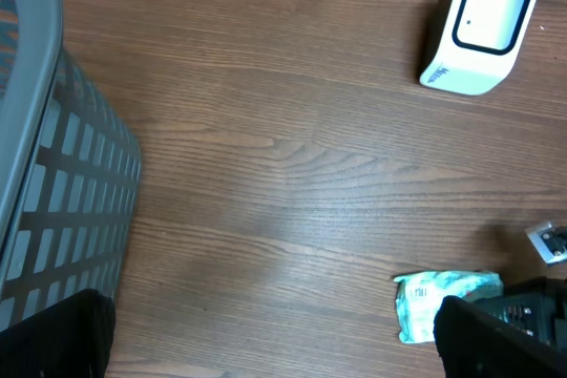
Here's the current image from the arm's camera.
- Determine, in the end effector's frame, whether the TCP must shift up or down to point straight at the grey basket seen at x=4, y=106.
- up
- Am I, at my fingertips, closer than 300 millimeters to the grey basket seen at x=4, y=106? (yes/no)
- yes
